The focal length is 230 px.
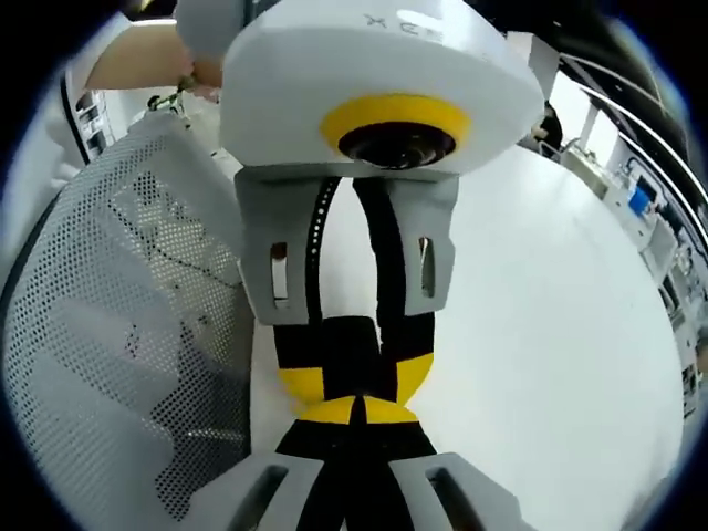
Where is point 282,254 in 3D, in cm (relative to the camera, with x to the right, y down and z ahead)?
(-3.2, -1.2, 9.9)

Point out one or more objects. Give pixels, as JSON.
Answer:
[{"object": "black remote", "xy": [332, 349]}]

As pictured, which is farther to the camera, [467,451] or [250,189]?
[467,451]

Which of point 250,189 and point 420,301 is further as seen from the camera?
point 420,301

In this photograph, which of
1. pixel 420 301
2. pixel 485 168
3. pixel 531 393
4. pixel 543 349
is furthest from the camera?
pixel 485 168

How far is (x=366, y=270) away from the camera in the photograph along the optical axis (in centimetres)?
20.2

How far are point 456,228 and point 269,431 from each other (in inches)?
10.45

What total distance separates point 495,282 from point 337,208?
185 mm

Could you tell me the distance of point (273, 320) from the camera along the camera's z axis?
101 millimetres

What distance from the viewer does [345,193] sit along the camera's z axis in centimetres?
27.2

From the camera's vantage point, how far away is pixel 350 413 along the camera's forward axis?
0.283ft

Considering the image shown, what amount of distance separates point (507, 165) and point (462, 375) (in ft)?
1.729

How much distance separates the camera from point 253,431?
119 millimetres

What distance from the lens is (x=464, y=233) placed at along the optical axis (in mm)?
242

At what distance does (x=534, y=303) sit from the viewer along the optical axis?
190 millimetres

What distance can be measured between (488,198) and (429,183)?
0.934 ft

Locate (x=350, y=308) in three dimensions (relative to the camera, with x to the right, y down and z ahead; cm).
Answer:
(-0.4, 2.0, 17.9)

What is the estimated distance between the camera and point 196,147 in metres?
0.143
